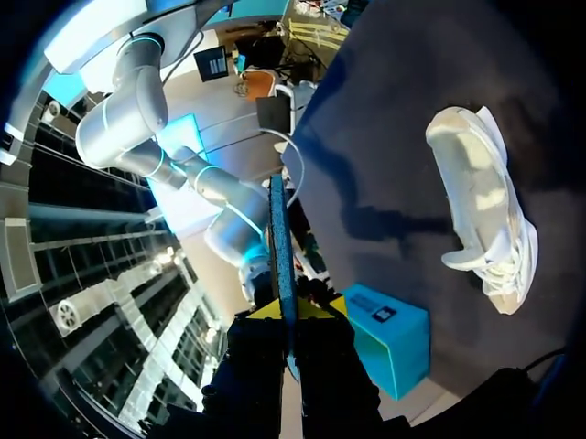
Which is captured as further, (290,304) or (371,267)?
(371,267)

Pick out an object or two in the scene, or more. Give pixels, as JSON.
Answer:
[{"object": "insole", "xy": [281, 246]}]

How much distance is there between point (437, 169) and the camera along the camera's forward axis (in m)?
0.24

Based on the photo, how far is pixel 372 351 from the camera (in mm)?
616

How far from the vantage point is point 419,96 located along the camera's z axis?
0.671 feet

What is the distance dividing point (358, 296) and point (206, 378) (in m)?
6.79

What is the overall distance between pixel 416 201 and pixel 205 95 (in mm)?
2502

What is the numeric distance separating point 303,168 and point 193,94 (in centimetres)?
213.8

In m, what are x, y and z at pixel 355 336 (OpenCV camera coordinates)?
(0.274, 0.479, 0.695)

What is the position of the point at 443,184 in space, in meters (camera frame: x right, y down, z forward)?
(0.249, -0.065, 0.241)

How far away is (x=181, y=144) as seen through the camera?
1472 millimetres

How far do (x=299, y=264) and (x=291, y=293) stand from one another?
6.004 feet

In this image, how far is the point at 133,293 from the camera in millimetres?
3261

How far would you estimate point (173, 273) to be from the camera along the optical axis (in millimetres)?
5594

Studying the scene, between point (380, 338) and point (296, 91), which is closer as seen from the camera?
point (380, 338)

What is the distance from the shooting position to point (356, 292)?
63.6 centimetres

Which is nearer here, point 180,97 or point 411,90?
point 411,90

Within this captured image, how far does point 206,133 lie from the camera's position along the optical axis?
5.734 feet
